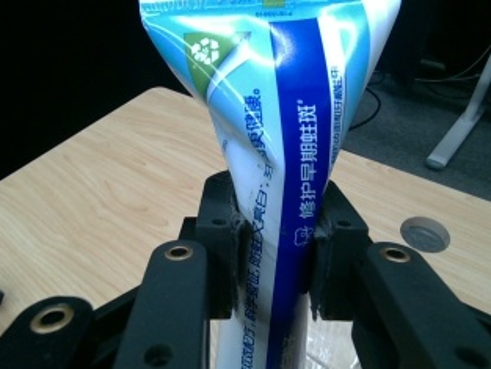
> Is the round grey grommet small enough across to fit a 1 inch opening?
No
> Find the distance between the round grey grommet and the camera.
It's about 14.9 inches away.
